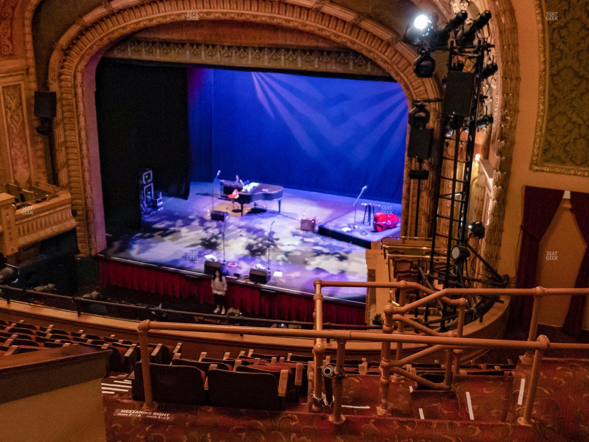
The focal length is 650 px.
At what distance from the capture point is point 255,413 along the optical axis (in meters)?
3.53

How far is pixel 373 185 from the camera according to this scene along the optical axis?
52.8 ft

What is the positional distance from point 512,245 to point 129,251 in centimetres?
840

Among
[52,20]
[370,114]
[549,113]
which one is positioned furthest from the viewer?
[370,114]

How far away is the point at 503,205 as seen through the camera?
7.59m

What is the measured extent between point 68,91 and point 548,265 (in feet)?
31.6

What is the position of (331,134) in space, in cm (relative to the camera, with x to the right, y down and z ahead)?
(92, -216, 1622)

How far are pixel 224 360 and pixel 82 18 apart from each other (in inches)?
365

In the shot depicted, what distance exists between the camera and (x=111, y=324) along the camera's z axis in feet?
24.7

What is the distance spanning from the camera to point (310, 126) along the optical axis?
16.4 meters

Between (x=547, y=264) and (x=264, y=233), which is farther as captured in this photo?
(x=264, y=233)

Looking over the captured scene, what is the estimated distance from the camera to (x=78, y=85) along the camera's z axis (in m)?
12.9

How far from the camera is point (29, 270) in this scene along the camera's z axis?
42.6ft

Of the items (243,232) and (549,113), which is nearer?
(549,113)

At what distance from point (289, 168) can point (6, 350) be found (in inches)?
503

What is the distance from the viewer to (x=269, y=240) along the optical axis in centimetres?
1362

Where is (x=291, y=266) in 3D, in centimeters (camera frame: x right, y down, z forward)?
(-6, 88, 1241)

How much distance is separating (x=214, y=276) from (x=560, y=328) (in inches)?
238

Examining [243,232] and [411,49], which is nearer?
[411,49]

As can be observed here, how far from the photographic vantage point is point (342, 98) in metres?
15.7

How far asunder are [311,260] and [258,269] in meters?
1.50

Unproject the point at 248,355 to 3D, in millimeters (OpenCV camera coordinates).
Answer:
(-449, 1309, 6322)

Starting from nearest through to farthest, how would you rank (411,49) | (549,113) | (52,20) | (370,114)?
(549,113) < (411,49) < (52,20) < (370,114)
